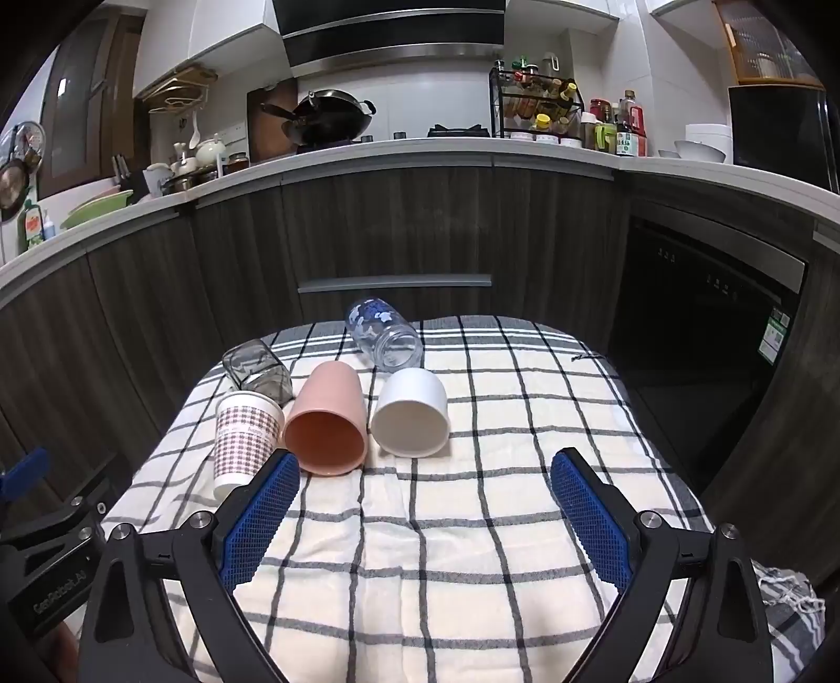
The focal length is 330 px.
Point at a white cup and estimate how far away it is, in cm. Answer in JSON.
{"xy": [409, 425], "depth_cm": 27.1}
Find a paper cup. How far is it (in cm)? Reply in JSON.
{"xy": [249, 421], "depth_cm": 24.6}
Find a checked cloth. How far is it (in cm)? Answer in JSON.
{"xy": [444, 568], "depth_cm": 19.4}
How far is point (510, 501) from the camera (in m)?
0.240
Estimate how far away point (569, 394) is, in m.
0.351
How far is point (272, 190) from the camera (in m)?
0.764
